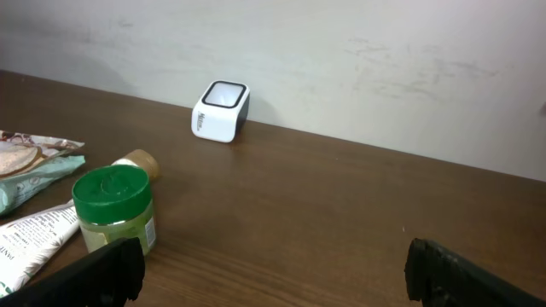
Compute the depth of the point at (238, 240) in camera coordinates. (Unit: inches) Roughly 12.9 inches.
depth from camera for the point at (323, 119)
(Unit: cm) The depth is 61.6 centimeters.
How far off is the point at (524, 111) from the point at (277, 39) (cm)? Close to 48.5 centimeters.
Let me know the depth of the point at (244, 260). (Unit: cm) The camera is 30.4 centimeters from the point at (244, 260).
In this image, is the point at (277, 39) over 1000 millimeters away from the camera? No.
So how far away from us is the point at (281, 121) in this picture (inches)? I'd estimate 25.4 inches.
